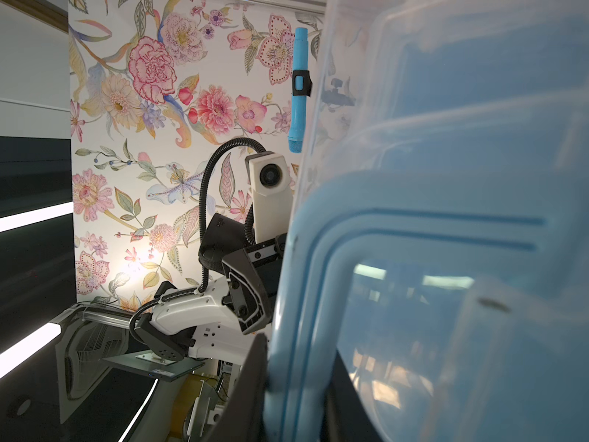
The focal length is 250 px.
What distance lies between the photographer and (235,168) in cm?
77.6

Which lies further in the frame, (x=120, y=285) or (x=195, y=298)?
(x=120, y=285)

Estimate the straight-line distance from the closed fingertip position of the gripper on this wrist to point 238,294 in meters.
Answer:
0.13

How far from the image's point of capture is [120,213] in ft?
2.74

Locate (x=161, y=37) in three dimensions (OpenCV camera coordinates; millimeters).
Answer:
(-386, -499, 689)

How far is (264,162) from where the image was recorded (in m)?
0.22

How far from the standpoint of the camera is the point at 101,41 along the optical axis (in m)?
0.70

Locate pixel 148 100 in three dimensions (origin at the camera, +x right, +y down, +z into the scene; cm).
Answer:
(-44.7, -34.7, 73.5)

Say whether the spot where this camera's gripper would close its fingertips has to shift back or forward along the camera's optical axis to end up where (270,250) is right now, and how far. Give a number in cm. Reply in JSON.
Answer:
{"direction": "forward", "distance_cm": 15.3}

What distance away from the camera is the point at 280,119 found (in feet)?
2.40

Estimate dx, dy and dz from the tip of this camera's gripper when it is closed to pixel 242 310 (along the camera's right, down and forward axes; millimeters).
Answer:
(-43, 25, 119)

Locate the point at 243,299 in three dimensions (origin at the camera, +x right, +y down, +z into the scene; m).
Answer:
(-0.044, 0.062, 0.214)

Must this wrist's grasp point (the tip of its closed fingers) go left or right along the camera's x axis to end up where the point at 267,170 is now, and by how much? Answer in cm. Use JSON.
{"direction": "left", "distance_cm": 2.4}

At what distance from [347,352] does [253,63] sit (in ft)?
2.40

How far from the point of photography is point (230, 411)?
0.205 feet

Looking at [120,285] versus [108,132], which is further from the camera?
[120,285]

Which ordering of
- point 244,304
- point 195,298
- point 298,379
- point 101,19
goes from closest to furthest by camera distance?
1. point 298,379
2. point 244,304
3. point 195,298
4. point 101,19

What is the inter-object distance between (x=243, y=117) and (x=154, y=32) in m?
0.33

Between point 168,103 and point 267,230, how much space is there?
691mm

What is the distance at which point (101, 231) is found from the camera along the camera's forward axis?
855 mm

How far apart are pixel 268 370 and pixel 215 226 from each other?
0.25 m

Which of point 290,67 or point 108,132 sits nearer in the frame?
point 290,67

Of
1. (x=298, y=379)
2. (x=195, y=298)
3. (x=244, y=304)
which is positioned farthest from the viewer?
(x=195, y=298)

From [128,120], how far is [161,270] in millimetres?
476

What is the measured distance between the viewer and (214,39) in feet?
2.25

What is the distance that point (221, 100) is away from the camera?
72.6 centimetres

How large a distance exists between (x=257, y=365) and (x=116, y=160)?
3.069 feet
